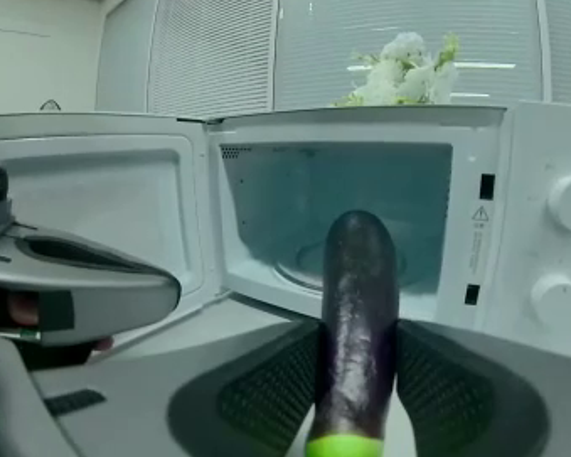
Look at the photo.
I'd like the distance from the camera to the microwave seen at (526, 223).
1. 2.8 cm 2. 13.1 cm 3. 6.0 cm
2. 13.1 cm
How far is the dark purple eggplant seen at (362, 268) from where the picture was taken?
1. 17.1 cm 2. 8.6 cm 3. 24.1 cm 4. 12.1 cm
4. 12.1 cm
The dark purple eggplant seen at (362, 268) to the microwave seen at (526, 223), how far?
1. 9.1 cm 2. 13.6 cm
2. 13.6 cm
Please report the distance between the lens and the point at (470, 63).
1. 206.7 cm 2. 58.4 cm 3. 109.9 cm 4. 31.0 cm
2. 58.4 cm
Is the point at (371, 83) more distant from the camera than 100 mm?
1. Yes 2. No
1. Yes
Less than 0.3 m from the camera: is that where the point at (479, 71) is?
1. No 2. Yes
1. No
